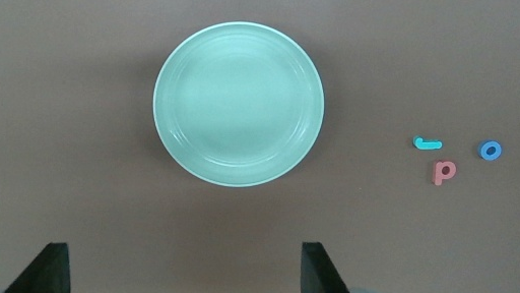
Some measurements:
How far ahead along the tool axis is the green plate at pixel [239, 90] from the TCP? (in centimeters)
31.6 centimeters.
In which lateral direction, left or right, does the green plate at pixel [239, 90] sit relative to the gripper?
Right.
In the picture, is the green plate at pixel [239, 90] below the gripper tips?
No.
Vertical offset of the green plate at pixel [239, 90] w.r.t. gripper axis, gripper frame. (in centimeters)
4.9 centimeters up.
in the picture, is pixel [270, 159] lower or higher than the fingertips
Higher.
